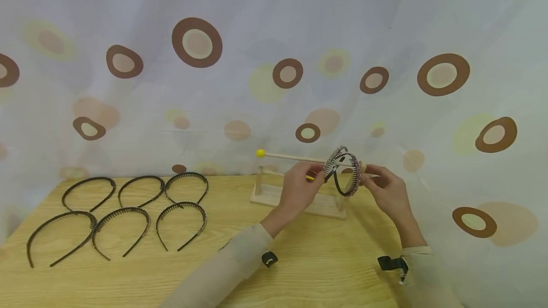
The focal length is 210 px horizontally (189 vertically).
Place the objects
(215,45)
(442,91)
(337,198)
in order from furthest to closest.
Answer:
(337,198) > (442,91) > (215,45)

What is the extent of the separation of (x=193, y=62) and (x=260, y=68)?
0.494ft

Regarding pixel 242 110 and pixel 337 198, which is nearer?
pixel 242 110

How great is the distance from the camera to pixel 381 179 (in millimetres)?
500

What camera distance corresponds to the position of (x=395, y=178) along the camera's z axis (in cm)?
45.9

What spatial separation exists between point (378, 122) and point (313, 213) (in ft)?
1.163

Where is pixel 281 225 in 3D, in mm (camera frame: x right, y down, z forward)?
(24, 152, 409)

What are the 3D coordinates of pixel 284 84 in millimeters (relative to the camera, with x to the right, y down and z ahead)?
(38, -189, 516)

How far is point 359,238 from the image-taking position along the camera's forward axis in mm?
549

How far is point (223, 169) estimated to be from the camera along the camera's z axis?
2.279 ft

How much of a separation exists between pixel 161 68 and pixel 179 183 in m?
0.363

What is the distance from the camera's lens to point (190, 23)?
0.424m

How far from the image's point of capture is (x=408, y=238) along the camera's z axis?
42.4 centimetres

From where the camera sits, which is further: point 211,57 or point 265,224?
point 211,57

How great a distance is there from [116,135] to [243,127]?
0.338 meters

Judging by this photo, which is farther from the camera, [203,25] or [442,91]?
[442,91]

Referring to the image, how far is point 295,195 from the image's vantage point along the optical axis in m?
0.422

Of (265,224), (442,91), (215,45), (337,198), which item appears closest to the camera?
(265,224)

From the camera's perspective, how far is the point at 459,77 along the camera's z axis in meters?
0.468

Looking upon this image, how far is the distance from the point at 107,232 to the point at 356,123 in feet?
2.396

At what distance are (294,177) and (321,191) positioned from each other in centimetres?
25.9

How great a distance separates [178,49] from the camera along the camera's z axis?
1.468 ft

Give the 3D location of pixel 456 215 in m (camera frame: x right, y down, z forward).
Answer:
(0.420, 0.151, 0.475)
